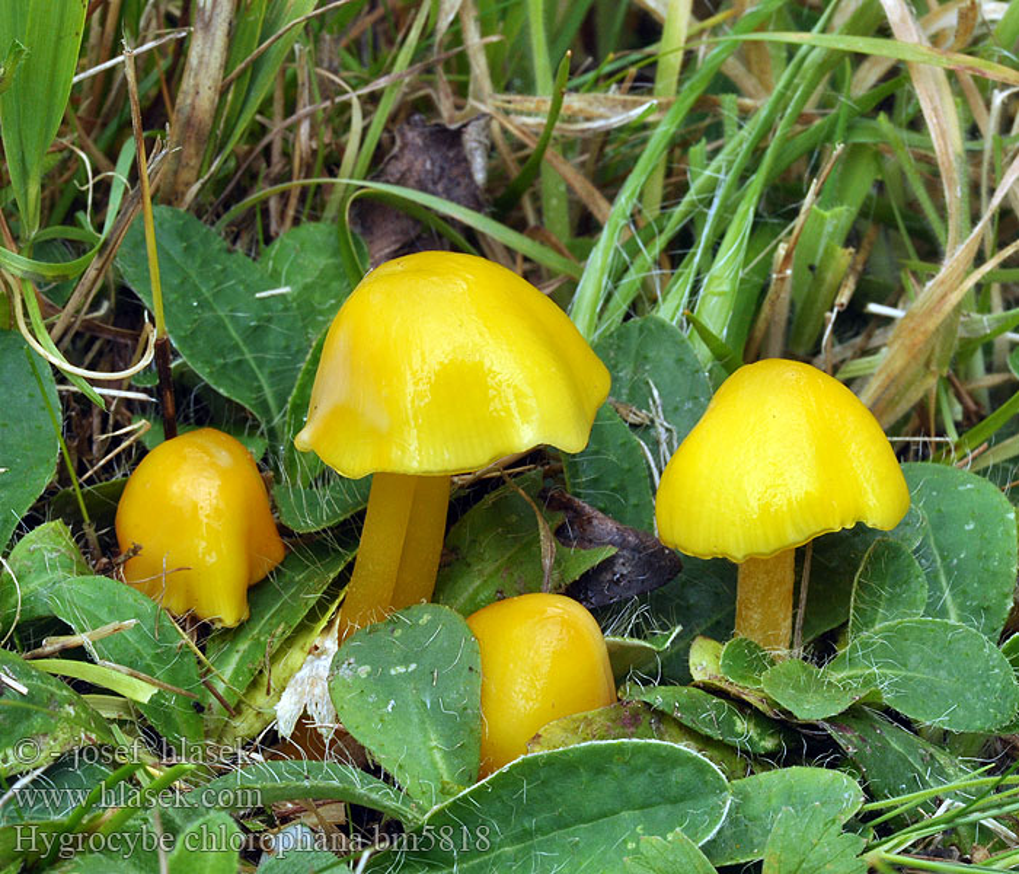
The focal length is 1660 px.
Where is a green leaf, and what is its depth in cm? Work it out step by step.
Position in the image: (221, 315)
Endpoints: (137, 222), (286, 408)
Size in the image = √((286 − 137)² + (408 − 222)²) = 238 px
Real size ≈ 3.4 cm
Distance from the camera = focal length × real size ÷ size in the image = 1660 × 3.4 ÷ 238 = 23.7 cm
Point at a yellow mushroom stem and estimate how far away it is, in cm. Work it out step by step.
Position in the image: (396, 548)
Endpoints: (341, 640), (425, 477)
Size in the image = √((425 − 341)² + (640 − 477)²) = 183 px
Real size ≈ 2.3 cm
Distance from the camera = focal length × real size ÷ size in the image = 1660 × 2.3 ÷ 183 = 20.9 cm
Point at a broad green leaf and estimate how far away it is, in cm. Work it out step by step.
Position in the image: (302, 788)
Endpoints: (182, 797), (412, 803)
Size in the image = √((412 − 182)² + (803 − 797)²) = 230 px
Real size ≈ 2.5 cm
Distance from the camera = focal length × real size ÷ size in the image = 1660 × 2.5 ÷ 230 = 18.0 cm
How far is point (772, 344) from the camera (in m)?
0.25
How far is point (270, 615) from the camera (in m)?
0.21
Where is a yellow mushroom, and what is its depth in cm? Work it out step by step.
Position in the image: (440, 404)
Endpoints: (341, 634), (507, 270)
Size in the image = √((507 − 341)² + (634 − 270)²) = 400 px
Real size ≈ 4.5 cm
Distance from the camera = focal length × real size ÷ size in the image = 1660 × 4.5 ÷ 400 = 18.7 cm
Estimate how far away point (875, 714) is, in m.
0.20
